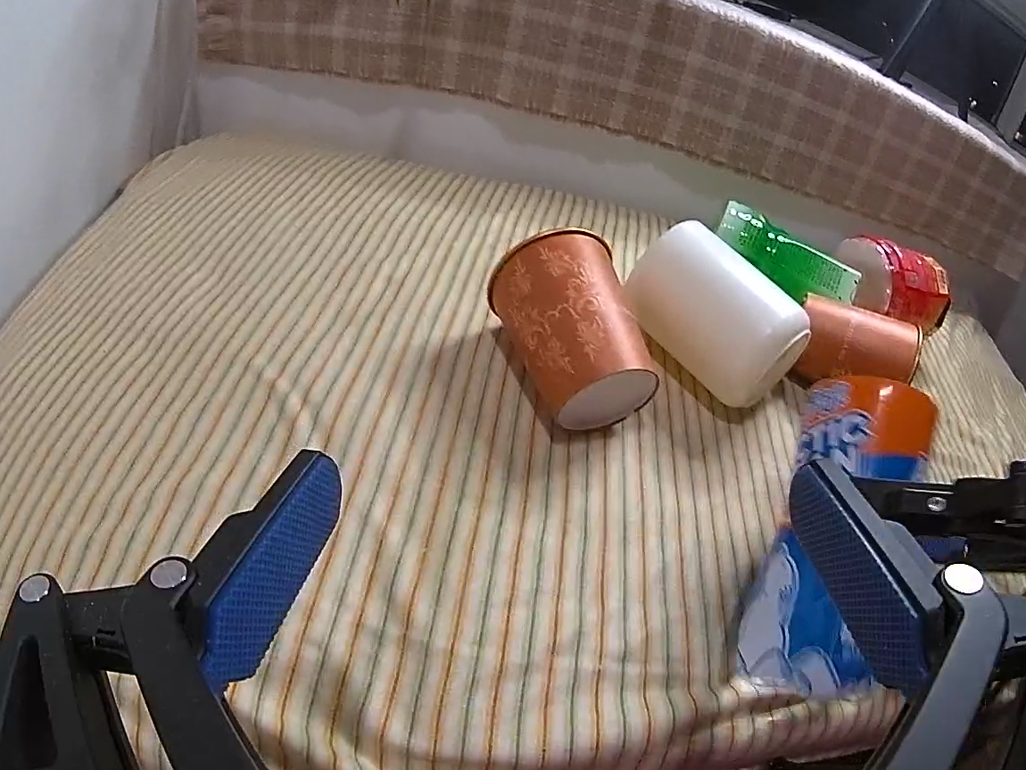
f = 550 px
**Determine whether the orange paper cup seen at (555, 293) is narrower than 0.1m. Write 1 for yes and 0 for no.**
1

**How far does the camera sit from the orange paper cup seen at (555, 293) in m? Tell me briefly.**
0.258m from the camera.

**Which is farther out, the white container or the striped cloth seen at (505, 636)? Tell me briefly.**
The white container is the more distant one.

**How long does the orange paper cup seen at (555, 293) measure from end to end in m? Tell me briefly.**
I'd put the orange paper cup seen at (555, 293) at 0.100m.

